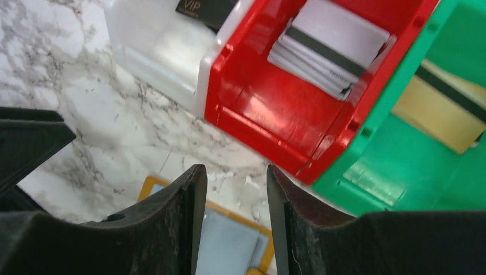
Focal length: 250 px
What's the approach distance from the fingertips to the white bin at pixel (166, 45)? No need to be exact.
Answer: Approx. 8 inches.
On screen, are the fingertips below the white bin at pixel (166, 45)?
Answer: Yes.
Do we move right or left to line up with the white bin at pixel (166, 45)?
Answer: Left.
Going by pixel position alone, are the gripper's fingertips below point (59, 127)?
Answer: Yes.
